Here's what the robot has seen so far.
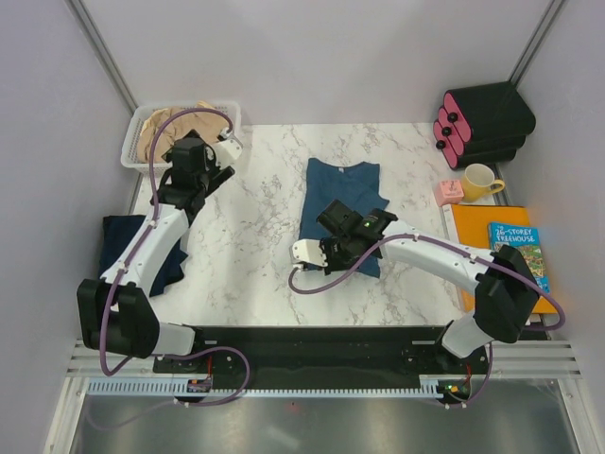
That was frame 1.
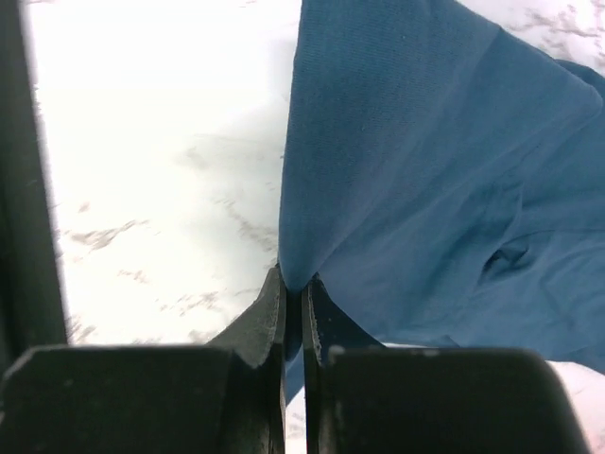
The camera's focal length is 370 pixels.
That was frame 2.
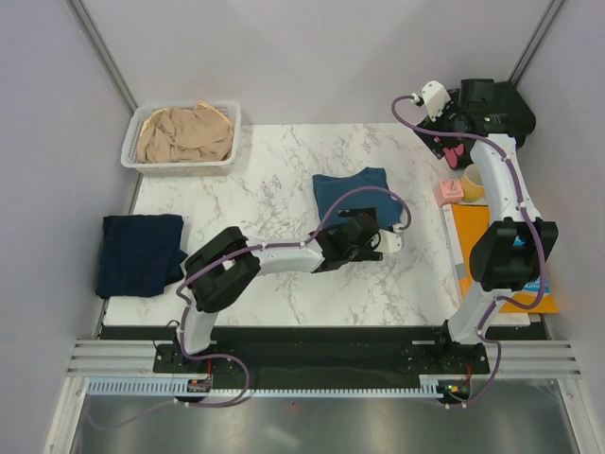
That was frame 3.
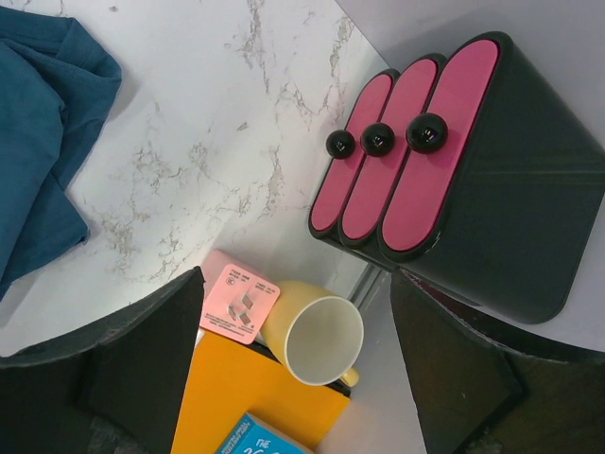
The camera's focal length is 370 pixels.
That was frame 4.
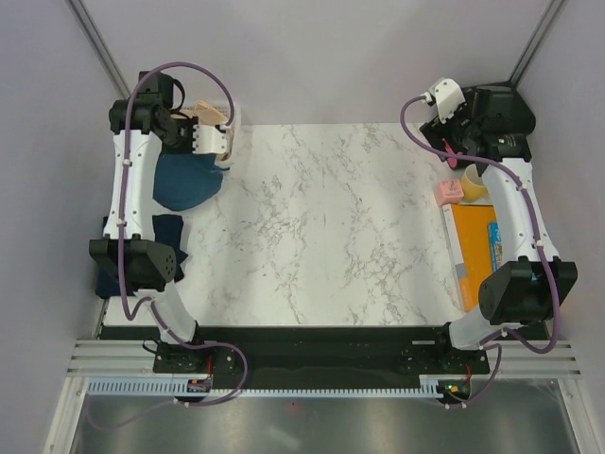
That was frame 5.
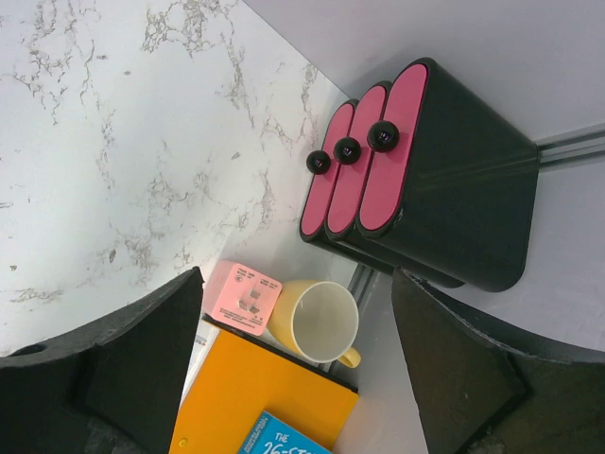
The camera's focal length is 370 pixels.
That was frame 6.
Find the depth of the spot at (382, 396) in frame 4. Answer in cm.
43.7 centimetres
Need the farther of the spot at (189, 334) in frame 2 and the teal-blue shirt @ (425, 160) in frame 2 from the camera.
The spot at (189, 334) in frame 2
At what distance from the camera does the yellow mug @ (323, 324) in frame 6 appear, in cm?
41.0 centimetres
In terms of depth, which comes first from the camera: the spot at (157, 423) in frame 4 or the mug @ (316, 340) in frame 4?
The spot at (157, 423) in frame 4
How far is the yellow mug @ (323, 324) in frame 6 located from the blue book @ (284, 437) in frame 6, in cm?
13.8 centimetres
